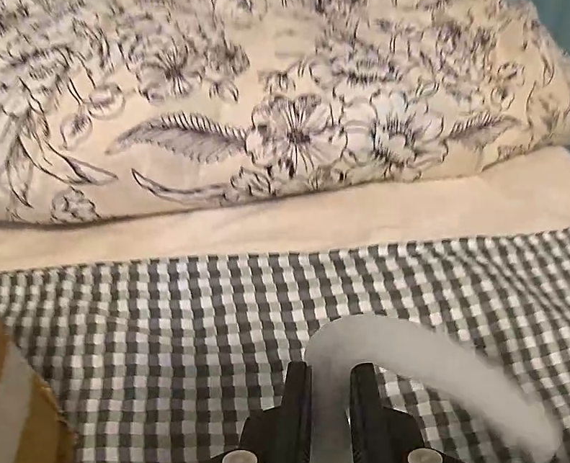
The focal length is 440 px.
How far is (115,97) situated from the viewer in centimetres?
40.4

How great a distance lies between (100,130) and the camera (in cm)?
39.9

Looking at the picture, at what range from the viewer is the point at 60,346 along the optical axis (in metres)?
0.33

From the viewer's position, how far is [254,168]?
439 mm

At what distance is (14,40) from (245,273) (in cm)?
36.3

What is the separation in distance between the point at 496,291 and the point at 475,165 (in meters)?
0.21

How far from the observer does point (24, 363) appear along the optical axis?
0.695 feet

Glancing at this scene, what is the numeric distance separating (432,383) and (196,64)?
1.304 feet

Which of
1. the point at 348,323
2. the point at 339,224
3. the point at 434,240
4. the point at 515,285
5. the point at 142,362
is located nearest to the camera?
the point at 348,323

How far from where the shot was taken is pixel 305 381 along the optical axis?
11.1 centimetres

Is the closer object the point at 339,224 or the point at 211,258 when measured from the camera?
the point at 211,258

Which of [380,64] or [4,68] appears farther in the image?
[380,64]

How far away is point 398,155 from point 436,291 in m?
0.18

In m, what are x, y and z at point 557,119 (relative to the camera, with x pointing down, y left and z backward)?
(-0.170, -0.386, -0.539)

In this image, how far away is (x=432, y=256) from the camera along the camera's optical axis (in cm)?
39.8

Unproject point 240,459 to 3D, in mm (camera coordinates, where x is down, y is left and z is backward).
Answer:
(44, 9, -78)

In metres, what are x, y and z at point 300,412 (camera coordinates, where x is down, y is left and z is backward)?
(0.041, -0.003, -0.094)

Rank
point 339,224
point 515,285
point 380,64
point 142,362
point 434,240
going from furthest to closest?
point 380,64 > point 339,224 > point 434,240 > point 515,285 > point 142,362

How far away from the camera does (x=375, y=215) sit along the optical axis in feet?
1.52

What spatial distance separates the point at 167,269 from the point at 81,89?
8.04 inches

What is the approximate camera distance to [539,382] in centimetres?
29.9

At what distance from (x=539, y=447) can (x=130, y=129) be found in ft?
1.34
